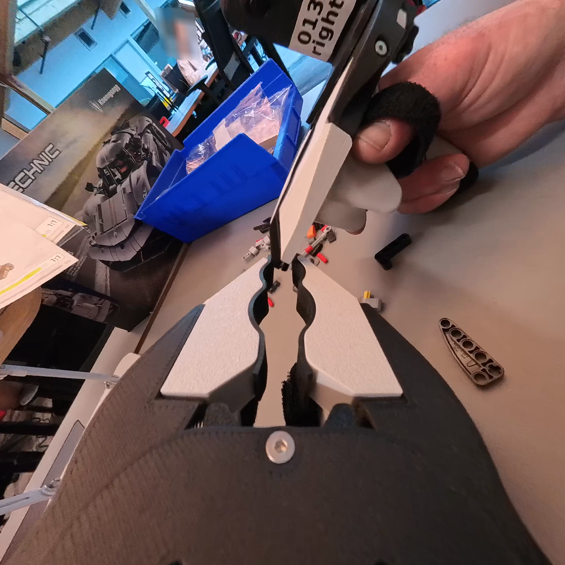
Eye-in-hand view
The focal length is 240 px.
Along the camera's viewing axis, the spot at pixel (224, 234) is 41 cm out.
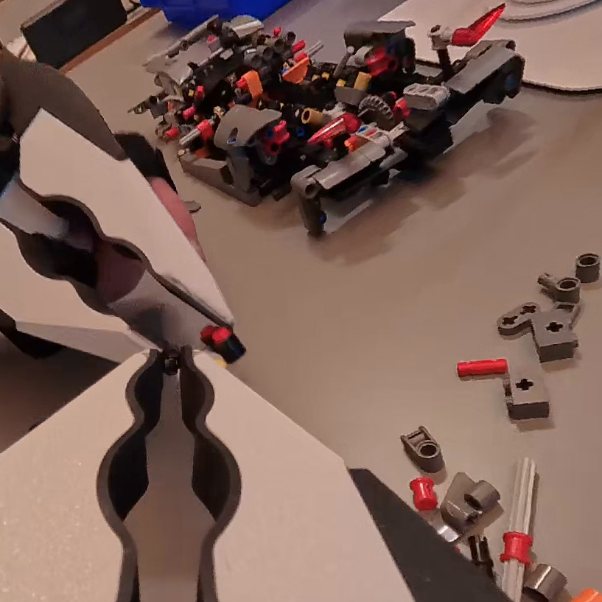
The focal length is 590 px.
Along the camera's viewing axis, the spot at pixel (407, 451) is 21 cm out.
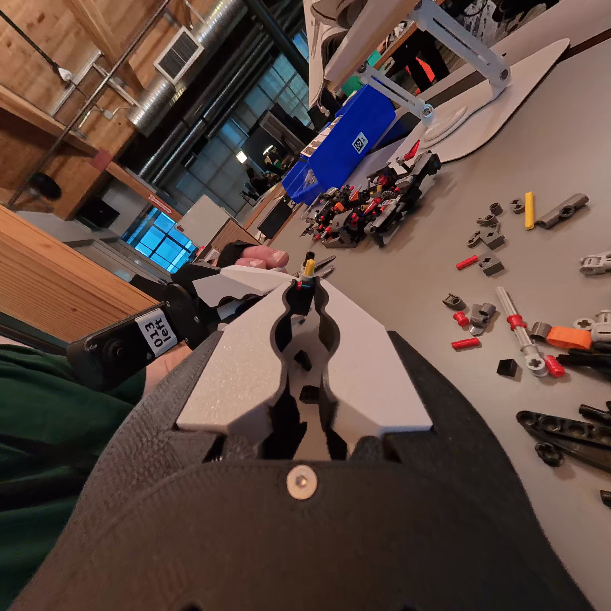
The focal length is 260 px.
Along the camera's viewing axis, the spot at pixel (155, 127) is 457 cm out.
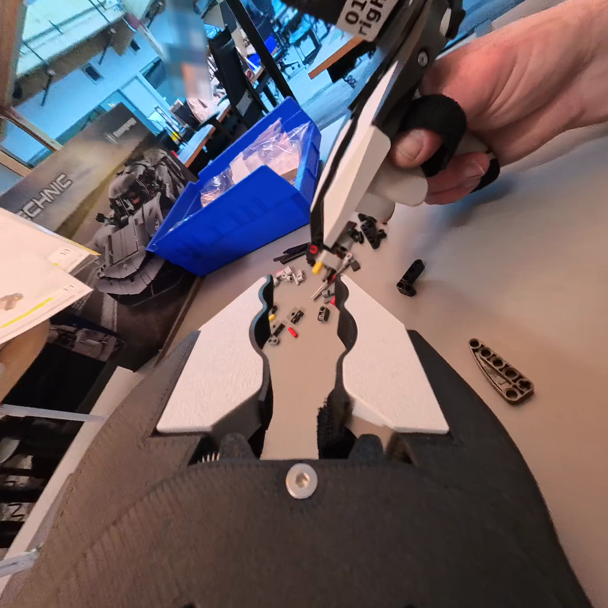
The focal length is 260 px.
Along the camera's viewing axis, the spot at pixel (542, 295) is 16 cm out.
